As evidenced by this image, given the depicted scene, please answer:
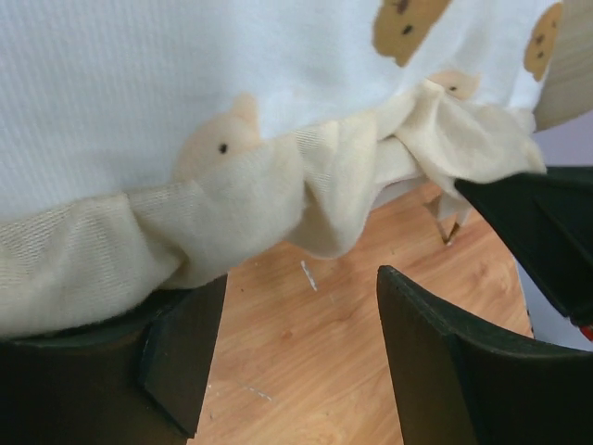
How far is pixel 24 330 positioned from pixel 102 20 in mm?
61

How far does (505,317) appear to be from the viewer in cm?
48.0

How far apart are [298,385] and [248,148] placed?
21.1 cm

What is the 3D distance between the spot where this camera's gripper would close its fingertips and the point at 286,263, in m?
0.12

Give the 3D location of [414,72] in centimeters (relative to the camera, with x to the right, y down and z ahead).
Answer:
(4.3, -5.9, 13.9)

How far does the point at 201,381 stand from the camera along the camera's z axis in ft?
0.39

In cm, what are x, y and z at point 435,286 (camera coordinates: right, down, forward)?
(14.2, 6.4, 38.5)

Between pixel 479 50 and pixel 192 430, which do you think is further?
pixel 479 50

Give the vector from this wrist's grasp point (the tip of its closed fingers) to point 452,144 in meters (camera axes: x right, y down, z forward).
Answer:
(0.070, -0.056, 0.015)

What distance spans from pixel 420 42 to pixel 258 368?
21.0 cm

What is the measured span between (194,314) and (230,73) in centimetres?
6.8

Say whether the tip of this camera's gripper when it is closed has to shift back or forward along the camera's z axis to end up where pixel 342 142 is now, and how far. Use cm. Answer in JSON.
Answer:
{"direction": "back", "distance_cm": 2.4}

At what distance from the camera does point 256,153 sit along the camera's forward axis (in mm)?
101

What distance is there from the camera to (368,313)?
31.5 cm

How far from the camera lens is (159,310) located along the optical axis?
91mm

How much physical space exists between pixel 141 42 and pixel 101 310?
5.8cm

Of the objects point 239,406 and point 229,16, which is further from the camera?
point 239,406

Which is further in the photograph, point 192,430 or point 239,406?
point 239,406

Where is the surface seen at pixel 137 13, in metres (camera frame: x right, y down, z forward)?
(-0.031, -0.040, 0.067)

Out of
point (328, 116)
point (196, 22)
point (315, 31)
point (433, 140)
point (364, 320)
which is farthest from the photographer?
point (364, 320)

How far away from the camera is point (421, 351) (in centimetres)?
9.3

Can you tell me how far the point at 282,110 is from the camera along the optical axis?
0.337ft

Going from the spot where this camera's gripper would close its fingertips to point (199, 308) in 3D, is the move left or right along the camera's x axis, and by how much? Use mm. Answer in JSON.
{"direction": "left", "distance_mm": 31}

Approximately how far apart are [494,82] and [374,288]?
0.635ft

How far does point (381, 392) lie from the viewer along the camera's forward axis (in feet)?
1.02

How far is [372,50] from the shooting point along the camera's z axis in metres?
0.11

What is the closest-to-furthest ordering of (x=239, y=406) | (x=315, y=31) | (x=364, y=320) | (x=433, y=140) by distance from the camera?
1. (x=315, y=31)
2. (x=433, y=140)
3. (x=239, y=406)
4. (x=364, y=320)
